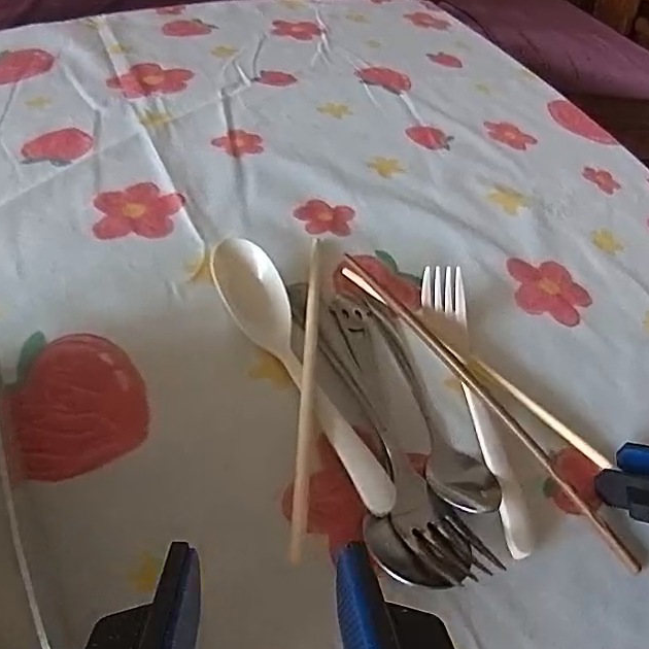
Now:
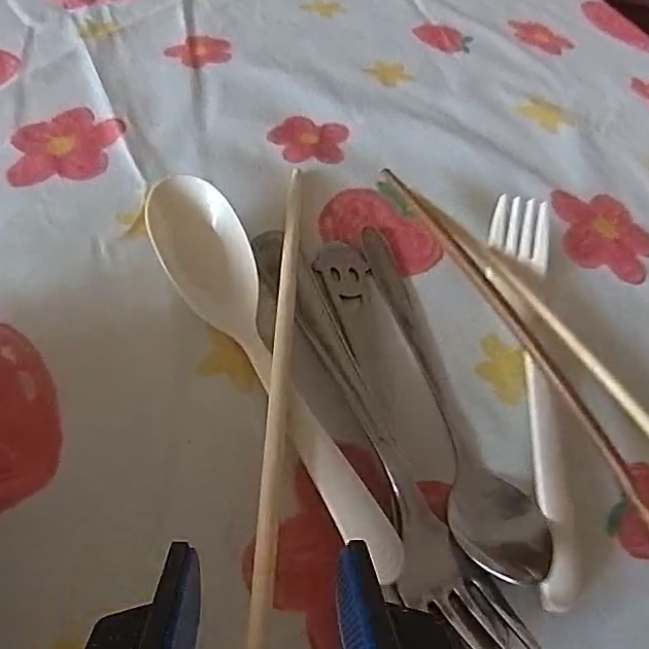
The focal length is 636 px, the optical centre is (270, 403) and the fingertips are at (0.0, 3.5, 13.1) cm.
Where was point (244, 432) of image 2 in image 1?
[284, 416]
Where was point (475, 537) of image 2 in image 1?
[444, 481]
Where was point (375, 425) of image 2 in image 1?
[376, 415]
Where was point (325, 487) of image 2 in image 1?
[342, 452]
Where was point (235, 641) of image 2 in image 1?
[279, 548]
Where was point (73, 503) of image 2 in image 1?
[157, 462]
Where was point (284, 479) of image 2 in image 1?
[312, 447]
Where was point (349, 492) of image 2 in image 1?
[359, 456]
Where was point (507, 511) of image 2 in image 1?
[465, 466]
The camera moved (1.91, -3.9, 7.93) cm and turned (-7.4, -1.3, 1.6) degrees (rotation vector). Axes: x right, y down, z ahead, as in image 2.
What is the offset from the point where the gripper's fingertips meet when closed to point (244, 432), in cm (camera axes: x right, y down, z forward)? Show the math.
Match in image 1: (284, 416)
Lens distortion: small
Without the rotation = (284, 416) rotated by (7.4, 1.3, -1.6) degrees = (298, 333)
Disparity in y = 333 - 432 = -99 px
Pixels from centre = 333 - 403 = -70 px
Depth = (focal length * move down - pixels from centre * move ahead) / disparity = (636 * (-3.9) - (-70) * 7.93) / (-99) = (-2480.4 - (-555.1)) / (-99) = -1925.3 / (-99) = 19.4 cm
Right of the camera = (x - centre x) * depth / focal length = (244 - 270) * 19.4 / 636 = -0.8 cm
Down from the camera = (y - centre y) * depth / focal length = (432 - 403) * 19.4 / 636 = 0.9 cm
Offset = (right, down, depth) - fingertips = (-0.8, 0.9, 19.4) - (0.0, 3.5, 13.1) = (-0.8, -2.6, 6.3) cm
Would the fingertips close on that exact spot? no
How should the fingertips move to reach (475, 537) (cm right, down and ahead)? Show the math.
Match in image 1: (444, 481)
Lens distortion: small
Without the rotation = (444, 481) rotated by (7.4, 1.3, -1.6) degrees = (459, 394)
Disparity in y = 394 - 537 = -143 px
Pixels from centre = 394 - 403 = -9 px
Depth = (focal length * move down - pixels from centre * move ahead) / disparity = (636 * (-3.9) - (-9) * 7.93) / (-143) = (-2480.4 - (-71.37)) / (-143) = -2409.03 / (-143) = 16.8 cm
Right of the camera ≈ 5.8 cm
Down from the camera ≈ 3.8 cm
Offset = (right, down, depth) - fingertips = (5.8, 3.8, 16.8) - (0.0, 3.5, 13.1) = (5.8, 0.3, 3.7) cm
Would the fingertips close on that exact spot? no
